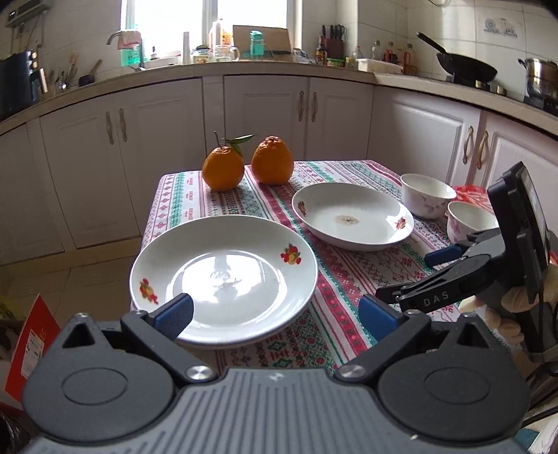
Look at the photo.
Is the orange at (272,160)'s width under 2.1 in? True or false?
False.
I want the one farther from the camera, the white bowl at (427,196) or the orange at (272,160).
The orange.
Distance of the large white plate at (229,262) from the lens? Report lengths in inches.
11.2 in.
how far between the large white plate at (229,262) and the white bowl at (427,196)
Report lengths in inches.
12.7 in.
